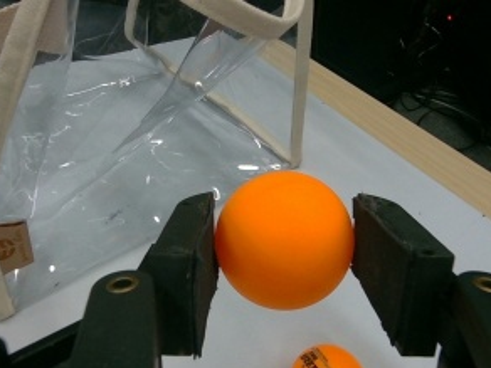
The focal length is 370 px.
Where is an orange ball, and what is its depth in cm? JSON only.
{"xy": [283, 227], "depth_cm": 8.3}
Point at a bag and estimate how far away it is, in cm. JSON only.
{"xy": [78, 125], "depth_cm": 33.8}
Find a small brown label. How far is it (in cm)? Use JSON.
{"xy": [9, 232], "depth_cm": 19.8}
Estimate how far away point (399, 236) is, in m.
0.076
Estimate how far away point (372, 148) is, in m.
0.364
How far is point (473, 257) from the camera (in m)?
0.282
